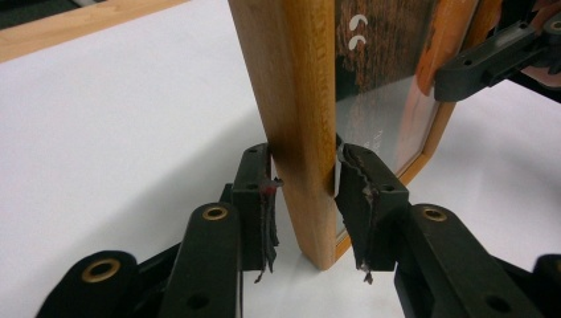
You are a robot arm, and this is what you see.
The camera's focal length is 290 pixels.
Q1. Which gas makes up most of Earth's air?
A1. Nitrogen

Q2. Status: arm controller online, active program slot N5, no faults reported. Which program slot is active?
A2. The active program slot is N5.

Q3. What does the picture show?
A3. Black gripper fingers hold the edge of a wooden-framed object with a glassy panel above a white surface.

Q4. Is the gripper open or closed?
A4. Partly open, around a wooden frame

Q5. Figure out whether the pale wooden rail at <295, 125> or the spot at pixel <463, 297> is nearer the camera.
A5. That would be the spot at pixel <463, 297>.

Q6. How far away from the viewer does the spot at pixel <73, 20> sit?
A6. Roughly 32.5 centimetres.

